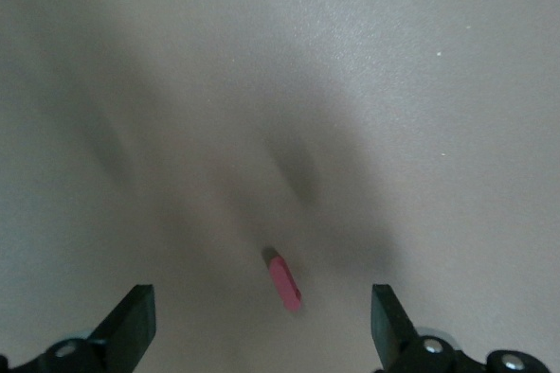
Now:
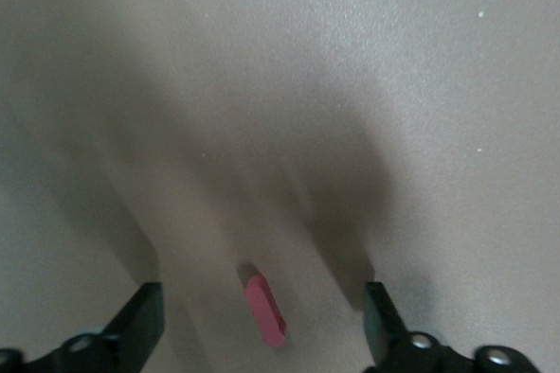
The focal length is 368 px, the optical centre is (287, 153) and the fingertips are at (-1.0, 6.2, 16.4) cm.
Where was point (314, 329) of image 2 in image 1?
[323, 297]
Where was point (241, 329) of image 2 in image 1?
[266, 300]
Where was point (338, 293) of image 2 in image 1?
[342, 267]
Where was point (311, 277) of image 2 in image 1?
[319, 257]
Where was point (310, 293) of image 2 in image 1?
[319, 268]
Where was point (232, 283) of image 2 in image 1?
[256, 263]
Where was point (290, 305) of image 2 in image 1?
[303, 279]
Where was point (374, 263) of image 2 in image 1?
[368, 244]
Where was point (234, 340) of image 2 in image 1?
[261, 308]
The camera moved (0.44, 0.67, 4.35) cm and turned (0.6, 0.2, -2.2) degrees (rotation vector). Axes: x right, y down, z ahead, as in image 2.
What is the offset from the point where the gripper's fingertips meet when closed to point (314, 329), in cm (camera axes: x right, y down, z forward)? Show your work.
In image 1: (323, 297)
Lens distortion: small
Corrected for the turn = (323, 297) rotated by (-0.6, -0.2, 2.2) degrees = (316, 303)
Shift in y = 303 - 329 = -26 px
Pixels from centre = 303 - 153 = 150 px
Depth = (focal length · move down - pixels from centre · move ahead) / shift = (368 · 0.67 - 150 · 4.35) / (-26) = (246.56 - 652.5) / (-26) = -405.94 / (-26) = 15.6 cm
Right of the camera = (x - centre x) · depth / focal length = (314 - 287) · 15.6 / 368 = 1.1 cm
Down from the camera = (y - centre y) · depth / focal length = (329 - 153) · 15.6 / 368 = 7.5 cm
From the fingertips = (right, down, depth) - fingertips = (1.1, 7.5, 15.6) - (-1.0, 6.2, 16.4) = (2.1, 1.3, -0.8) cm
Between the fingers? maybe
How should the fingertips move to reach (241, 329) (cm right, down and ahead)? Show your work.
In image 1: (266, 300)
Lens distortion: small
Corrected for the turn = (266, 300) rotated by (-0.6, -0.2, 2.2) degrees = (259, 304)
Shift in y = 304 - 329 = -25 px
Pixels from centre = 304 - 153 = 151 px
Depth = (focal length · move down - pixels from centre · move ahead) / shift = (368 · 0.67 - 151 · 4.35) / (-25) = (246.56 - 656.85) / (-25) = -410.29 / (-25) = 16.4 cm
Right of the camera = (x - centre x) · depth / focal length = (241 - 287) · 16.4 / 368 = -2.0 cm
Down from the camera = (y - centre y) · depth / focal length = (329 - 153) · 16.4 / 368 = 7.8 cm
From the fingertips = (right, down, depth) - fingertips = (-2.0, 7.8, 16.4) - (-1.0, 6.2, 16.4) = (-1.0, 1.6, 0.0) cm
Between the fingers? maybe
